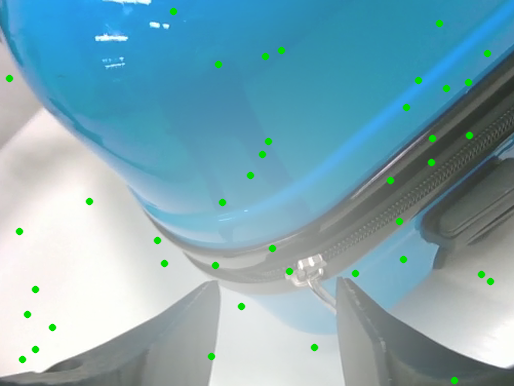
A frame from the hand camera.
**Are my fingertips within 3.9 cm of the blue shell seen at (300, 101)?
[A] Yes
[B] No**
[B] No

